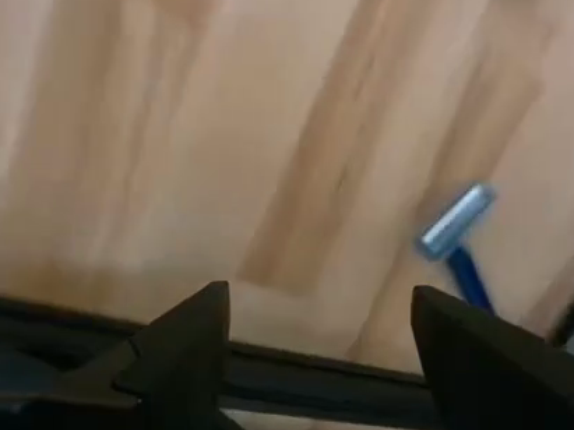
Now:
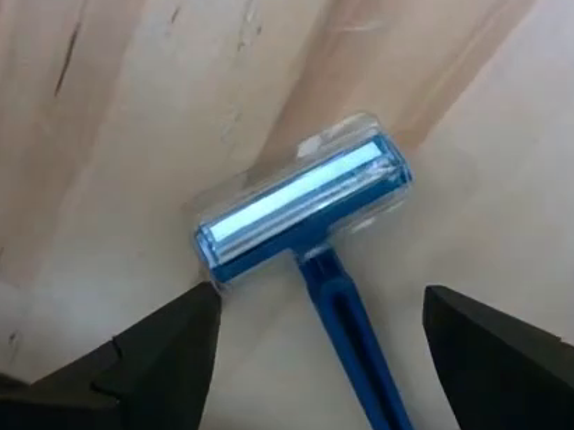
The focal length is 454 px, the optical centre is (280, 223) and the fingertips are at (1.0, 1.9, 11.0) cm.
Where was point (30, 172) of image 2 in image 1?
[319, 231]
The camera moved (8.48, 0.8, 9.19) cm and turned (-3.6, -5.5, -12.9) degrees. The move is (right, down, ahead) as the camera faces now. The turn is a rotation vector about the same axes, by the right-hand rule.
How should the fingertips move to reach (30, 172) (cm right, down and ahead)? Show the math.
Match in image 1: (319, 231)
Lens distortion: small
Corrected for the turn = (319, 231) rotated by (3.6, 5.5, 12.9) degrees = (363, 216)
Disparity in x = 363 - 30 = 333 px
Pixels from centre = 363 - 280 = 83 px
Depth = (focal length · move right - pixels from centre · move ahead) / disparity = (454 · 8.48 - 83 · 9.19) / 333 = (3849.92 - 762.77) / 333 = 3087.15 / 333 = 9.3 cm
Right of the camera = (x - centre x) · depth / focal length = (30 - 280) · 9.3 / 454 = -5.1 cm
Down from the camera = (y - centre y) · depth / focal length = (172 - 223) · 9.3 / 454 = -1.0 cm
From the fingertips = (right, down, depth) - fingertips = (-5.1, -1.0, 9.3) - (1.0, 1.9, 11.0) = (-6.1, -2.9, -1.7) cm
Would the fingertips close on that exact spot? no
